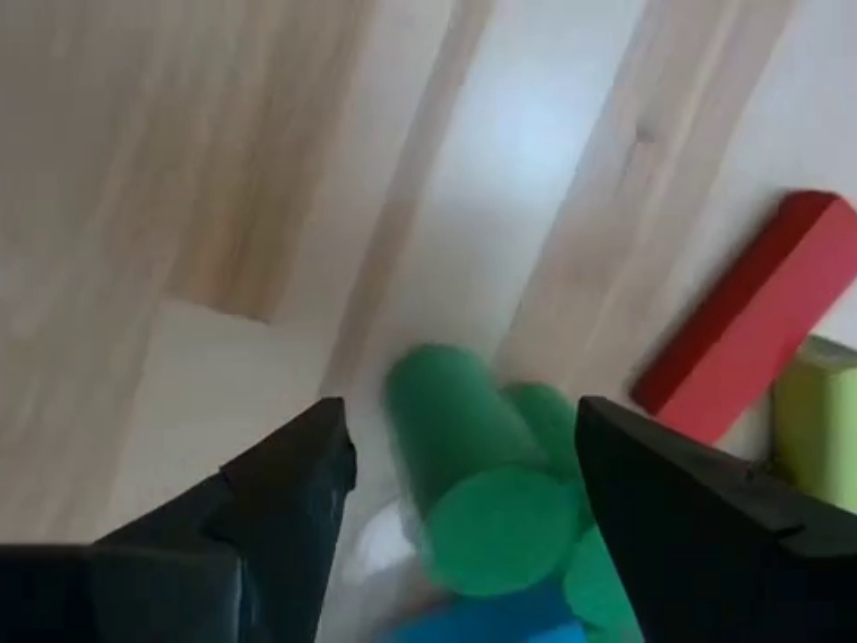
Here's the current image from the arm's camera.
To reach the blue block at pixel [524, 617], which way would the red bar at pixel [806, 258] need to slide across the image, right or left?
left
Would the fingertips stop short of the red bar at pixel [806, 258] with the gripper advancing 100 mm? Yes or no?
no
